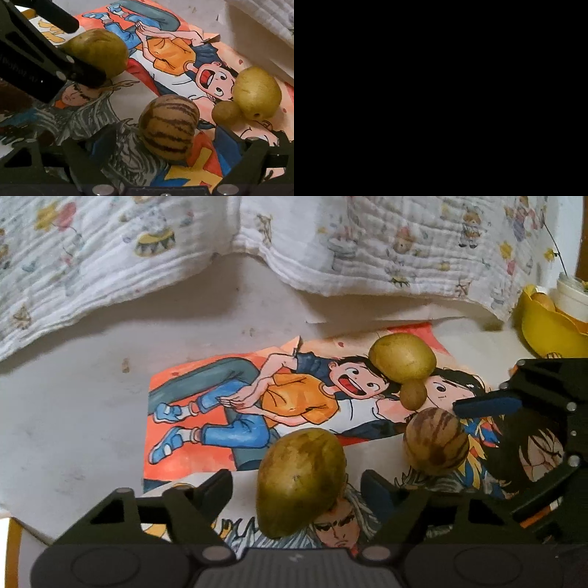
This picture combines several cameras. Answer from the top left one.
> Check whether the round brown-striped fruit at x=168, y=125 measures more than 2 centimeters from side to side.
Yep
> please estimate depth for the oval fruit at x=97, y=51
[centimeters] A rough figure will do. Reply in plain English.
From the viewpoint of this photo, the oval fruit at x=97, y=51 is 18 centimeters away.
